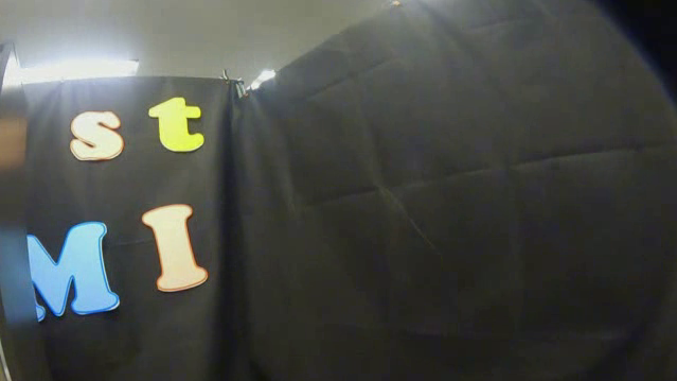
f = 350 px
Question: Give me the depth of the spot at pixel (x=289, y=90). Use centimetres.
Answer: 103.2 cm, roughly.

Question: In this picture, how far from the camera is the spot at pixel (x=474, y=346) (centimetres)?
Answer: About 58.2 cm from the camera.

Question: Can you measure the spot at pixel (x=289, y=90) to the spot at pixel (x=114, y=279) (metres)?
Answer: The distance is about 0.822 m.

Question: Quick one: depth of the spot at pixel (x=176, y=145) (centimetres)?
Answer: Looks like 99.7 cm.

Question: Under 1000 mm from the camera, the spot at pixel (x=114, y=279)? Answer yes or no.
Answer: yes

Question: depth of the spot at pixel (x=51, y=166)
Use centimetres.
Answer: Depth: 71.3 cm.

